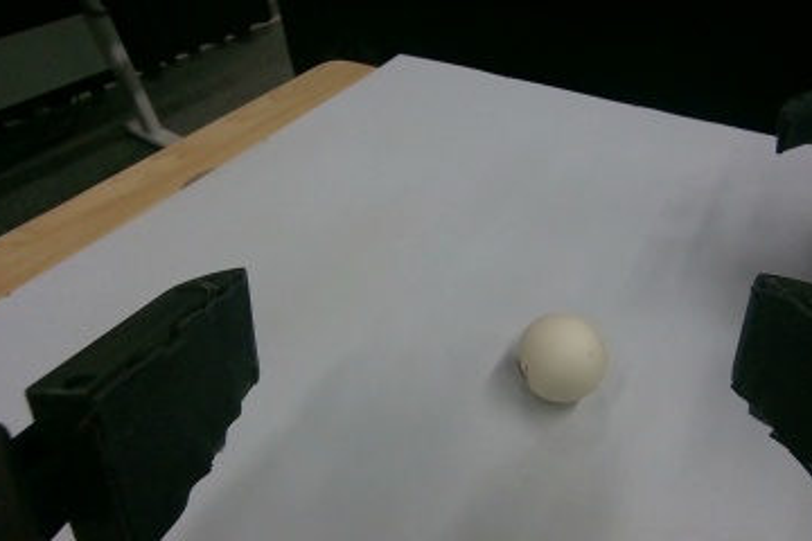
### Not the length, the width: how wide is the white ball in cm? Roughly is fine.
Approximately 4 cm.

